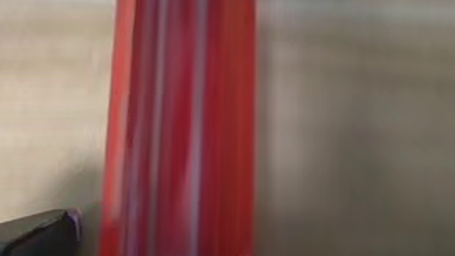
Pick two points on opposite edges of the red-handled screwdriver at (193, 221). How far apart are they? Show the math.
True size ≈ 2.1 cm
Edges: (102, 220), (253, 223)
Apparent size = √((253 − 102)² + (223 − 220)²) = 151 px
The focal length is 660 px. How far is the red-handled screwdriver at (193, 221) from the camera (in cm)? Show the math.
Distance = focal length × true size ÷ apparent size = 660 × 2.1 ÷ 151 = 9.2 cm
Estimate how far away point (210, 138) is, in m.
0.09
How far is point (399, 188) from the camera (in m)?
0.11
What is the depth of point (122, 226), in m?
0.09
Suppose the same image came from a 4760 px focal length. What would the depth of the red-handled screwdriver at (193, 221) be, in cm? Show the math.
Distance = focal length × true size ÷ apparent size = 4760 × 2.1 ÷ 151 = 66.2 cm
